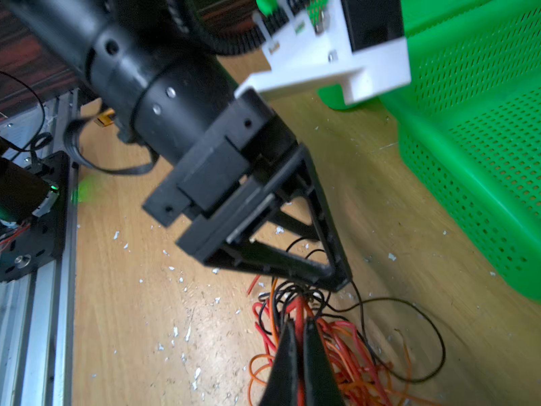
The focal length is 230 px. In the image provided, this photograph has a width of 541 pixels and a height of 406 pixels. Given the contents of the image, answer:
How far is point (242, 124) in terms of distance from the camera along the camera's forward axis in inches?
3.48

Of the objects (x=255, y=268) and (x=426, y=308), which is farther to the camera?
(x=426, y=308)

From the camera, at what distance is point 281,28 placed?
0.116 m

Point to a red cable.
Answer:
(298,308)

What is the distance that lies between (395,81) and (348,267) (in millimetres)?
96

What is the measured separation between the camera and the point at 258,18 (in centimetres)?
11.5

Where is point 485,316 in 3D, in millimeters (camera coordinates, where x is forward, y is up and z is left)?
(165, -86, -174)

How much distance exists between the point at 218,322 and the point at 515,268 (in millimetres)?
246

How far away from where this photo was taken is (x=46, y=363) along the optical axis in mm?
254

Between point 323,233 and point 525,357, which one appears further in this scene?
point 525,357

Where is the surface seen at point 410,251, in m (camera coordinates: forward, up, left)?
(0.204, -0.044, -0.136)

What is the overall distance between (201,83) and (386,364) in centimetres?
22.0

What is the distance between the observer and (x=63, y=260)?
0.317 metres

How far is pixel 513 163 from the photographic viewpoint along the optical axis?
208mm

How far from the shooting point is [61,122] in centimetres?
49.6

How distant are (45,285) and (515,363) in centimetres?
46.8

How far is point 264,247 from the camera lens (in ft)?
0.393

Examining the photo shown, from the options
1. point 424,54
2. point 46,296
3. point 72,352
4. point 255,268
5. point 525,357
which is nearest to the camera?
point 255,268
